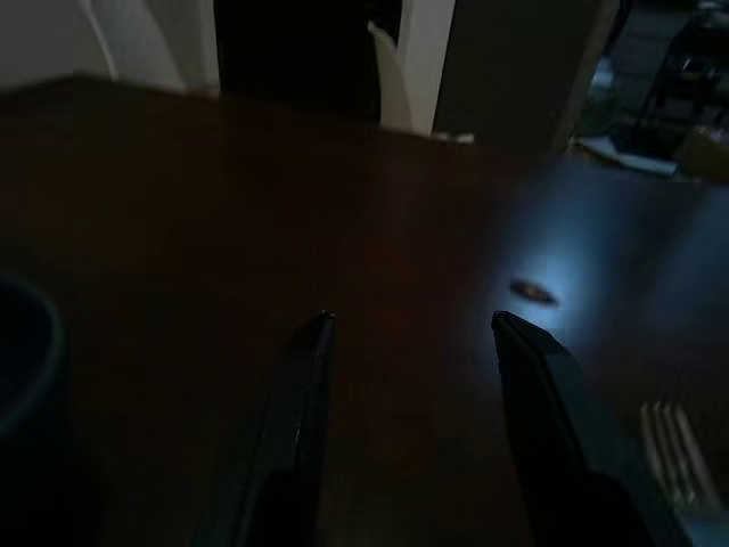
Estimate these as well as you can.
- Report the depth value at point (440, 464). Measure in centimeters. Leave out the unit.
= 15.7
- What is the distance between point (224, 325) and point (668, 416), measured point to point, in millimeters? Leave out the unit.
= 187
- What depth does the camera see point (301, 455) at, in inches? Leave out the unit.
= 2.7
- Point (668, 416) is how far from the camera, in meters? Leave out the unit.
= 0.183
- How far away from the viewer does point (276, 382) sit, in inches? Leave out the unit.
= 3.1
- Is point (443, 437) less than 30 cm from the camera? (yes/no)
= yes
